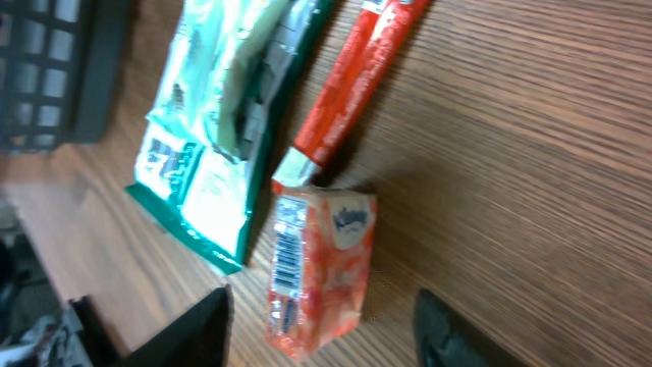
Question: How far ahead of your fingertips is the orange packet at x=324, y=224, counting only the way the gripper faces?
[A] 6.9 centimeters
[B] 10.3 centimeters
[C] 4.6 centimeters
Answer: [C] 4.6 centimeters

Question: Does the pale green packet at x=202, y=209 appear on the left or right relative to the tool tip?
[A] right
[B] left
Answer: [B] left

Question: The pale green packet at x=202, y=209 — how far ahead of the fingertips along the approach axis?
[A] 6.4 centimeters
[B] 30.7 centimeters
[C] 2.9 centimeters
[D] 14.0 centimeters
Answer: [D] 14.0 centimeters

